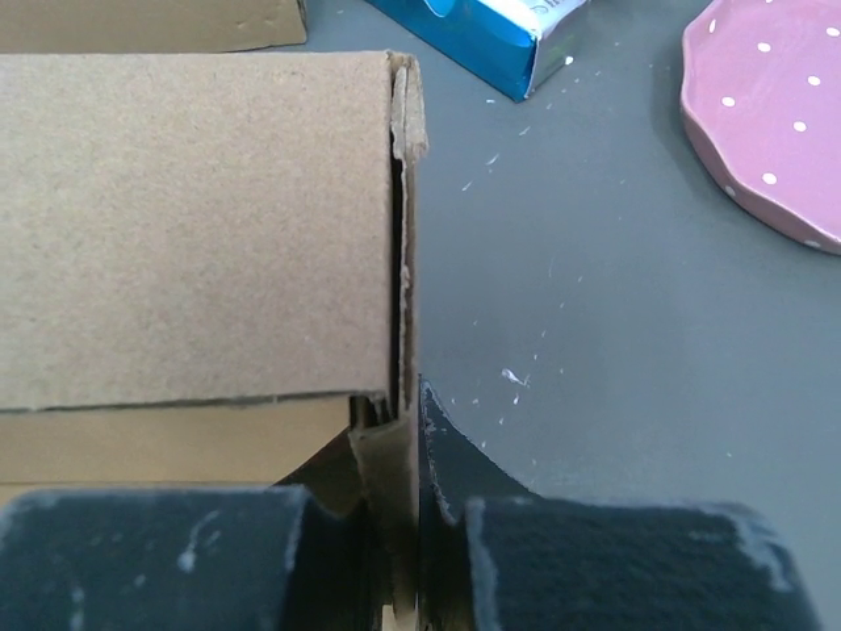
Q1. Say someone nudges the paper box seen at (33, 25) straight away from the middle of the picture. Would it slide right or left?
A: right
B: left
A1. B

Q2. Panning which way, left or right, would bring the pink plate seen at (760, 95) through the centre of the view before it exits?
A: left
B: right
A2. B

